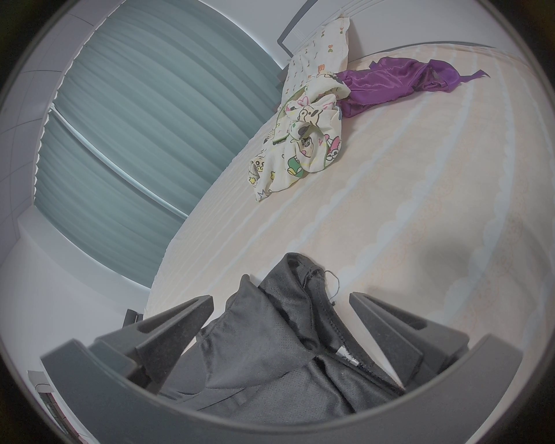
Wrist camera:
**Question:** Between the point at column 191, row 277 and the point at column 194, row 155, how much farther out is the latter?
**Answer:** Approx. 87.7 cm.

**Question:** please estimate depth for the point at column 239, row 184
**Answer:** Approx. 53.5 cm.

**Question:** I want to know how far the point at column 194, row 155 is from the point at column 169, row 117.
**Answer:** Approx. 43.4 cm.

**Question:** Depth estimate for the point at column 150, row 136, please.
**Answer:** Approx. 101.9 cm.

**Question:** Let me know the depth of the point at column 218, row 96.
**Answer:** Approx. 106.1 cm.

